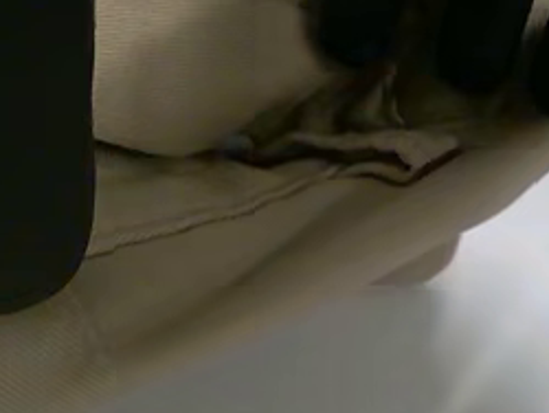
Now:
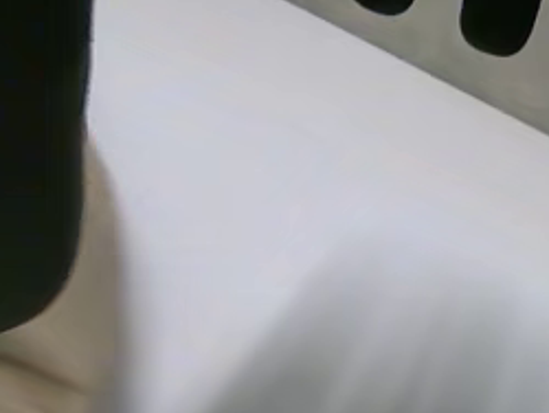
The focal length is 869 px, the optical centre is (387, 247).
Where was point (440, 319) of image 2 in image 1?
out of view
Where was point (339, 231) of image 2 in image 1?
out of view
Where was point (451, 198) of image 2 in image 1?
out of view
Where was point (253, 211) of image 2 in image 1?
out of view
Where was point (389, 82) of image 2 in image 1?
out of view
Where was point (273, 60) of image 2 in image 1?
out of view
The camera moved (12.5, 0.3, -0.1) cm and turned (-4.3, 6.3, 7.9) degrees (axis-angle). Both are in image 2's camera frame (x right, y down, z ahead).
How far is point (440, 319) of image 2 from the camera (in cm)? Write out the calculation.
Match in image 1: out of view, so can't triangulate
Estimated depth: about 32.2 cm
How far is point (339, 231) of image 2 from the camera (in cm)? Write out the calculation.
Match in image 1: out of view, so can't triangulate
Estimated depth: about 34.6 cm
